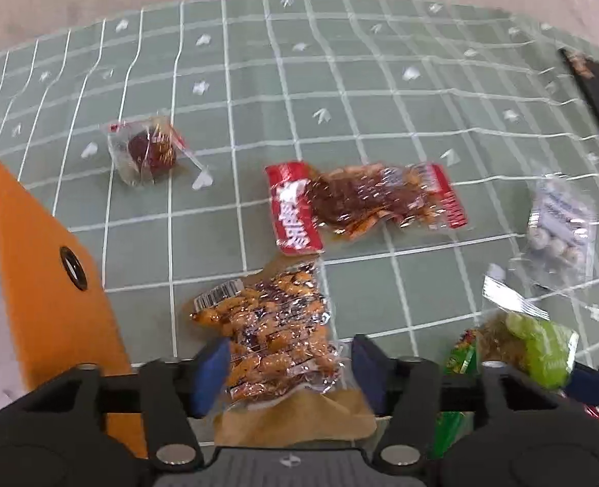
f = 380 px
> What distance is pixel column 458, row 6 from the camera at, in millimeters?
Roughly 401 mm.
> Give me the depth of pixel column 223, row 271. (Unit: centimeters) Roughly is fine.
23 cm.
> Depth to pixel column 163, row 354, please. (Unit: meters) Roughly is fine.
About 0.21 m from the camera.
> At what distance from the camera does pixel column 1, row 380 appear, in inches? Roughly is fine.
Roughly 7 in from the viewpoint.
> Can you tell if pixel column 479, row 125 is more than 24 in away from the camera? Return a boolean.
false
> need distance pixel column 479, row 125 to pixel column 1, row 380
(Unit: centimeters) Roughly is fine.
Best guess: 42 cm.
